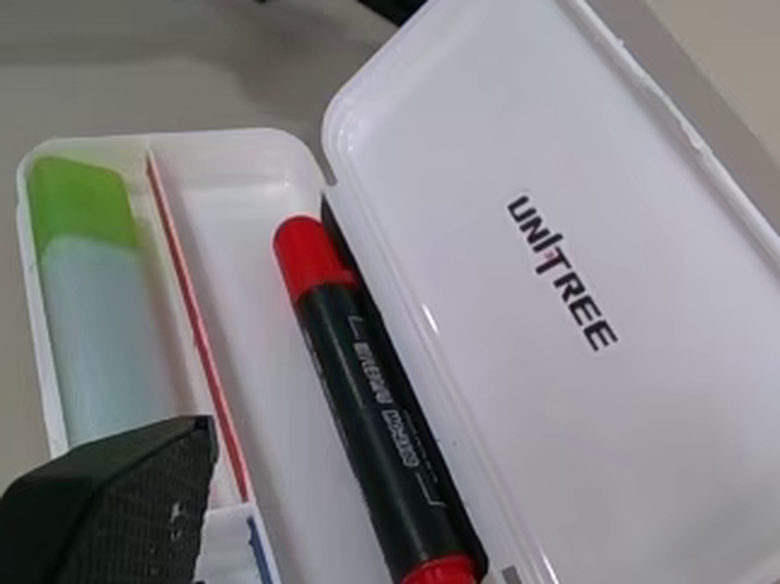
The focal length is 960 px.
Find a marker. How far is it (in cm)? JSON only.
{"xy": [433, 573], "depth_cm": 21.2}
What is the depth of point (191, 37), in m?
0.352
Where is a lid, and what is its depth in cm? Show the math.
Location: (636, 375)
Edges: (432, 427), (737, 186)
Size in pixels = √((737 − 432)² + (427 − 186)²) = 389 px
Real size ≈ 9.3 cm
Depth = focal length × real size ÷ size in pixels = 960 × 9.3 ÷ 389 = 23.0 cm
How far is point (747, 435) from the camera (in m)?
0.199
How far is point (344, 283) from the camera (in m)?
0.261
